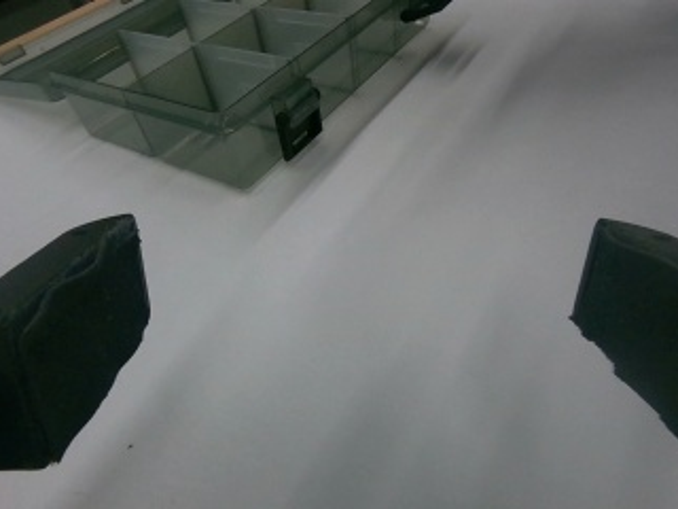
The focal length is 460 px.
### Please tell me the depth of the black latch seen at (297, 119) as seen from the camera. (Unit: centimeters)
20.5 cm

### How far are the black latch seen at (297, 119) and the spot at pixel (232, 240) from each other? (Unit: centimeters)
6.2 cm

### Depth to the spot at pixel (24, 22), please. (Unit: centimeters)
146.4 cm

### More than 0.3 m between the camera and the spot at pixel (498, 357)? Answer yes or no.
no

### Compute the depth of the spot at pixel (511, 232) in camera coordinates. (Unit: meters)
0.179 m

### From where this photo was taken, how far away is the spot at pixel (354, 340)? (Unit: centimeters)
15.4 cm

